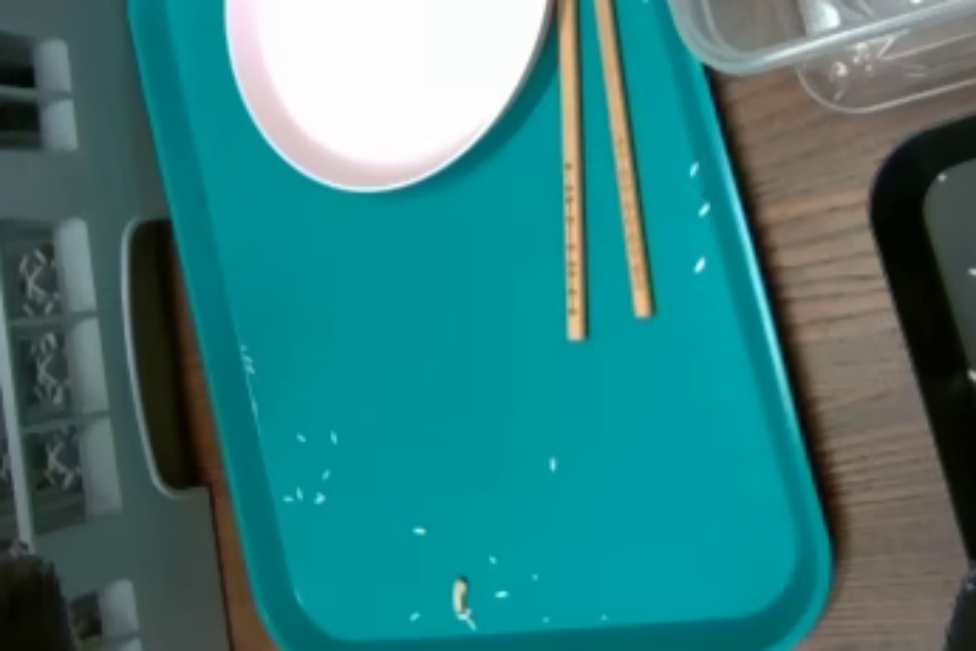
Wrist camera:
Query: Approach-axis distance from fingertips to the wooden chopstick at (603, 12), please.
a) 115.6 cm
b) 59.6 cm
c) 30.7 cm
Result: c) 30.7 cm
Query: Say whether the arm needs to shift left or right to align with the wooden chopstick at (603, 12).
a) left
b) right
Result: b) right
